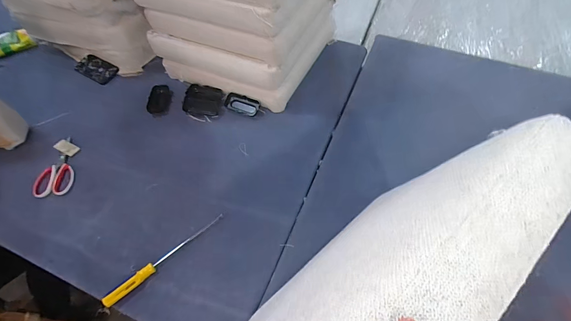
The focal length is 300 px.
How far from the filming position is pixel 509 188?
0.878ft

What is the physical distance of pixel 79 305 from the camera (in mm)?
1287

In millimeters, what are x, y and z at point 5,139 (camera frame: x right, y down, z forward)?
(-845, -63, 898)

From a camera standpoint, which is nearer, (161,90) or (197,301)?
(197,301)

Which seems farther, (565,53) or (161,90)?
(565,53)

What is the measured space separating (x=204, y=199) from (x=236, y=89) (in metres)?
0.374

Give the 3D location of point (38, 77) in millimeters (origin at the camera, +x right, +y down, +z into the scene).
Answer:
(-961, -322, 1159)

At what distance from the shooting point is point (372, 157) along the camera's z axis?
791mm

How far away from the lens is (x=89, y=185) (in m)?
0.843

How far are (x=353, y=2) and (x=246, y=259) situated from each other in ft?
4.594

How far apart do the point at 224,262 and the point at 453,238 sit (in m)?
0.567

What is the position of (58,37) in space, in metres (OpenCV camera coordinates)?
(-0.835, -0.453, 1.095)

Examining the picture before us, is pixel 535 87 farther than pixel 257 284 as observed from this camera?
Yes

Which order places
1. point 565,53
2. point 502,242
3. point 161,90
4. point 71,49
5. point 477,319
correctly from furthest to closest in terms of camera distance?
point 565,53, point 71,49, point 161,90, point 502,242, point 477,319

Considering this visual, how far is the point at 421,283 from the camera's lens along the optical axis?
0.743 feet

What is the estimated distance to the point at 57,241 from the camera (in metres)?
0.754

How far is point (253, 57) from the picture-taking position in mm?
809

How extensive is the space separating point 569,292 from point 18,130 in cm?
150.2

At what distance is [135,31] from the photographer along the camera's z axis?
40.90 inches

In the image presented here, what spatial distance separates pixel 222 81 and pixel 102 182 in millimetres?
464

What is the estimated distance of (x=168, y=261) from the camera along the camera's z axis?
0.717 metres

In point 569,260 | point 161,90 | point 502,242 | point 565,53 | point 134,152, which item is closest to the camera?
point 502,242

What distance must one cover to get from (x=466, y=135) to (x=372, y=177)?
0.769 feet
